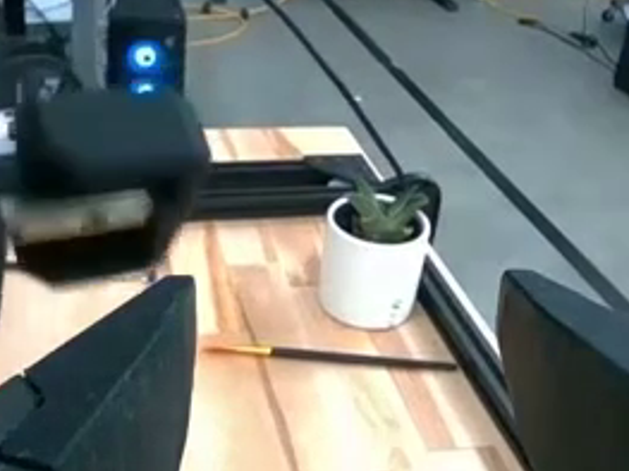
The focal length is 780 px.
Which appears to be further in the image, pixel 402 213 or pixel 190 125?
pixel 402 213

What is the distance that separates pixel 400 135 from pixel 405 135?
19 millimetres

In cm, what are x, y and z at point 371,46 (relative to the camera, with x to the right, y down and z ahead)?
(25.9, -86.7, 352.0)

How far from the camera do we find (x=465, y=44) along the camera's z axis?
388.6 cm

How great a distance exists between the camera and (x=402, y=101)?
319.5 centimetres

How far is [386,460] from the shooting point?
0.48m

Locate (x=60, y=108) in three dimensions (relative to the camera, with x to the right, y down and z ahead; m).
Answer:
(-0.055, -0.027, 0.165)

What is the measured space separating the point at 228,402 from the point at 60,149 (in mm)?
367

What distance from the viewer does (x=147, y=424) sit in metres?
0.08

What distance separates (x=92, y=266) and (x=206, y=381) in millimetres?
321

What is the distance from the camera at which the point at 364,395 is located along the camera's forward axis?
523 mm

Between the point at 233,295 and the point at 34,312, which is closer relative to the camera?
the point at 34,312

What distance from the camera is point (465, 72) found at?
355.1 centimetres

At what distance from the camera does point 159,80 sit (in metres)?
2.31

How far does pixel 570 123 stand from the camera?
3.20 meters

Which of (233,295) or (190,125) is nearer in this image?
(190,125)

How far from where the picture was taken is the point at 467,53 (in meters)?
3.78

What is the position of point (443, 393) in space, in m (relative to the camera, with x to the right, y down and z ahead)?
(0.086, 0.105, 0.534)

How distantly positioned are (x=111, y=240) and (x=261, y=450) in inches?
11.66

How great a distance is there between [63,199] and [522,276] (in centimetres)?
11.1

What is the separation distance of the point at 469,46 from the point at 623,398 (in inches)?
156.36

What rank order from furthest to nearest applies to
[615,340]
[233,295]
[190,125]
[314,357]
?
[233,295] → [314,357] → [190,125] → [615,340]

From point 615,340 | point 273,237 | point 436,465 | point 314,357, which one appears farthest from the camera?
point 273,237
